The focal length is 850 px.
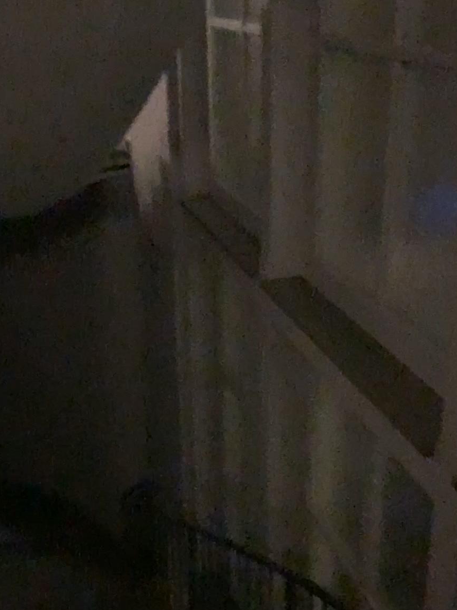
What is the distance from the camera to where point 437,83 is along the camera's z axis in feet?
7.51

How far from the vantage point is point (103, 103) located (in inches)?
154

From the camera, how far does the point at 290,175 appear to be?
11.7ft

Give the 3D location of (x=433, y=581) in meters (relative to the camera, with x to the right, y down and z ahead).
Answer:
(0.59, 0.79, 2.42)

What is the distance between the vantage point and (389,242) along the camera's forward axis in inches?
116

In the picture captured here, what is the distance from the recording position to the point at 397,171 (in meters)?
2.87

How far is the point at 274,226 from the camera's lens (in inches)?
144

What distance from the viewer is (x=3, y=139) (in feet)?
13.3

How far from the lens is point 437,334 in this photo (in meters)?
2.55

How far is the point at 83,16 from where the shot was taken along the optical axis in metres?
2.92
